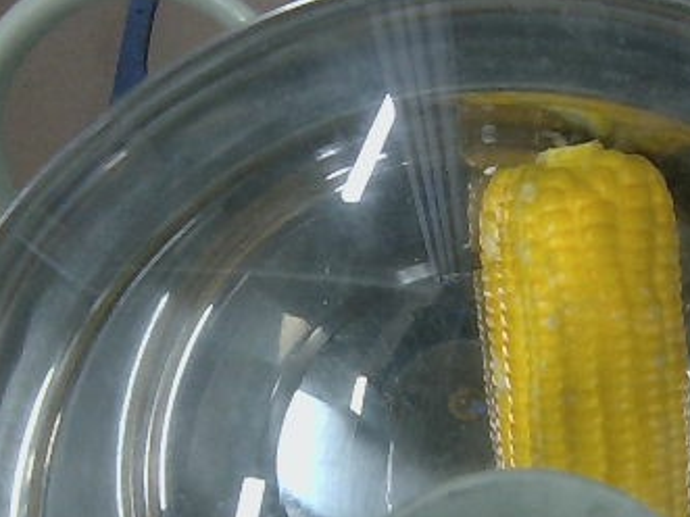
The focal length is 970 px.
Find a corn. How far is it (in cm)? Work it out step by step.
Position in the image: (580, 247)
Edges: (484, 351), (681, 335)
Span in pixels = √((681 - 484)² + (351 - 335)²) = 198 px
Physical span ≈ 4.9 cm
Depth = focal length × physical span / span in pixels = 970 × 4.9 / 198 = 24.0 cm
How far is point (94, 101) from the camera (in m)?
0.316
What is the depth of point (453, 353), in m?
0.286
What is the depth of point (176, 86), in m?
0.184
